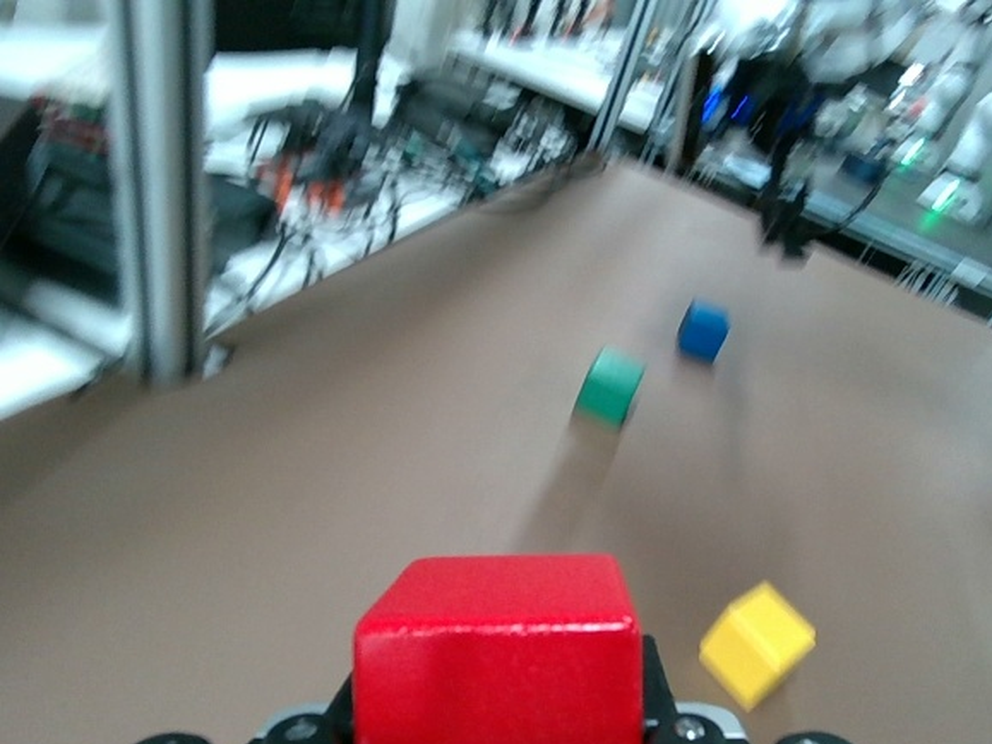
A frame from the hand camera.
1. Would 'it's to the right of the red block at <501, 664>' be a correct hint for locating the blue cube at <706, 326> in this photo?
yes
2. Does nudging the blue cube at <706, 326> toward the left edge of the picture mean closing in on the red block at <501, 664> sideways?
yes
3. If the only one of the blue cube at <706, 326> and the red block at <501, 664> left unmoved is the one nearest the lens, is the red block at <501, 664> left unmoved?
yes
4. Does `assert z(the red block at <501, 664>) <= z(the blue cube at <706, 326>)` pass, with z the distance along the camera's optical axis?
yes
